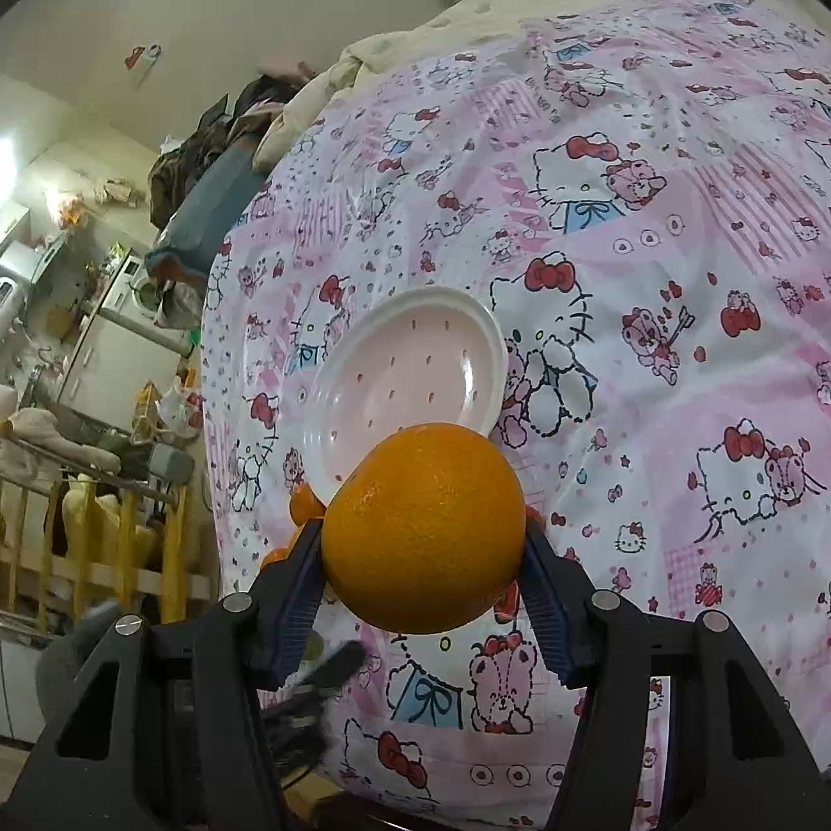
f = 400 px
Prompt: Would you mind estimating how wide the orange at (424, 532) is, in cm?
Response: 5.0 centimeters

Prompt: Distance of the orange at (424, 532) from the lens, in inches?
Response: 3.5 inches

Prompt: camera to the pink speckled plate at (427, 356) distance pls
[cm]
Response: 32.6 centimeters

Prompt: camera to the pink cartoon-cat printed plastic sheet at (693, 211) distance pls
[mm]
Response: 191 millimeters

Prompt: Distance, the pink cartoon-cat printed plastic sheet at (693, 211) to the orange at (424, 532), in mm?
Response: 272 millimeters

